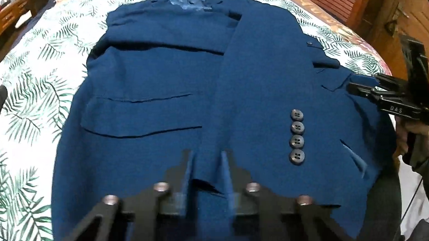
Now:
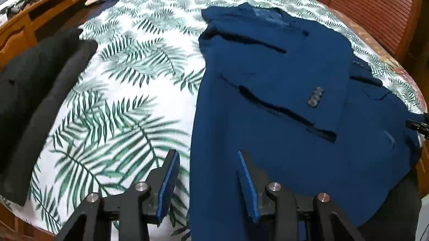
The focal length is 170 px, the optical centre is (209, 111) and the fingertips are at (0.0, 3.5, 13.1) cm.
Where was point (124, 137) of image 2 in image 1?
[24, 223]
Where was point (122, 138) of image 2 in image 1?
[23, 225]
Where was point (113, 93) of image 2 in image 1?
[12, 161]
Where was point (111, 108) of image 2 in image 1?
[14, 182]
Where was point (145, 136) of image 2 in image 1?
[35, 223]
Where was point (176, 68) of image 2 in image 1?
[61, 110]
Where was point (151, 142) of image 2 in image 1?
[39, 230]
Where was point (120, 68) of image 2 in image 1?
[19, 123]
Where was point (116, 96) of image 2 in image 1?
[15, 166]
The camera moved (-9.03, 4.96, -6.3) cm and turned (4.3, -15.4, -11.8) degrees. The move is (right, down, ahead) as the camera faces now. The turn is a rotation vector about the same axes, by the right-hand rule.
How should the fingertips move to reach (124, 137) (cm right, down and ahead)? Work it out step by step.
Same point in image 1: (24, 223)
Lens distortion: too large to triangulate
Estimated depth: about 15.5 cm
Right of the camera: about -8.7 cm
Down from the camera: about 2.7 cm
From the fingertips = (right, down, depth) - fingertips = (-8.7, 2.7, 15.5) - (0.0, 3.5, 13.1) = (-8.7, -0.8, 2.4) cm
Is that point where the fingertips would close? no
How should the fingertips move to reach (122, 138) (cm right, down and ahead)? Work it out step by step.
Same point in image 1: (23, 225)
Lens distortion: too large to triangulate
Estimated depth: about 15.4 cm
Right of the camera: about -8.9 cm
Down from the camera: about 2.8 cm
From the fingertips = (right, down, depth) - fingertips = (-8.9, 2.8, 15.4) - (0.0, 3.5, 13.1) = (-8.9, -0.7, 2.3) cm
Is that point where the fingertips would close? no
